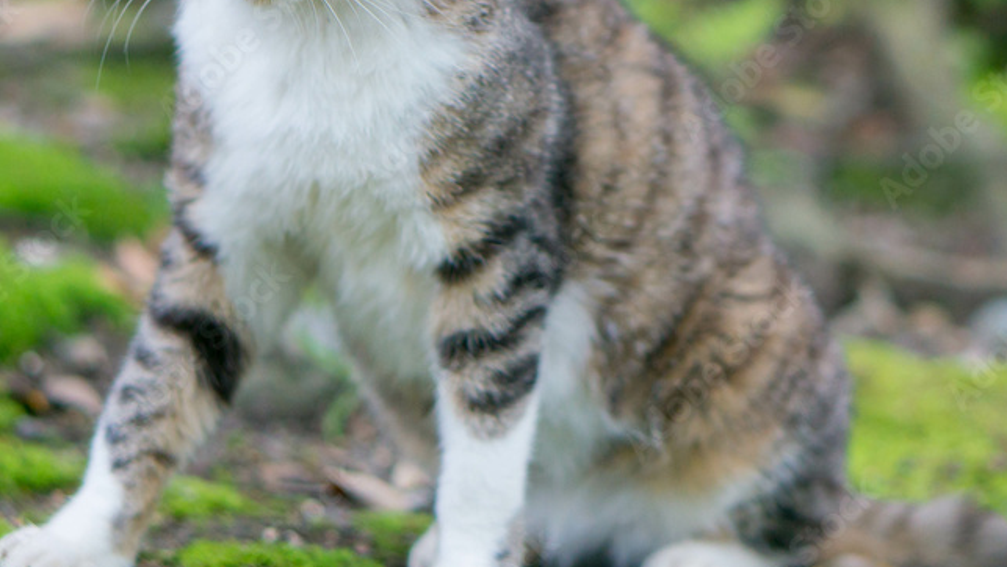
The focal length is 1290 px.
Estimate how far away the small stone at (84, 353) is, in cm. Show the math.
Edge pixels: (55, 353), (108, 353)
True size ≈ 15.1 cm
Size in the image = 108 − 55 = 53 px
Depth = focal length × true size / size in the image = 1290 × 15.1 / 53 = 367.5 cm
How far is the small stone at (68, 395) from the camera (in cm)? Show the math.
Edge pixels: (42, 382), (101, 402)
True size ≈ 16.7 cm
Size in the image = √((101 − 42)² + (402 − 382)²) = 62 px
Depth = focal length × true size / size in the image = 1290 × 16.7 / 62 = 347.5 cm
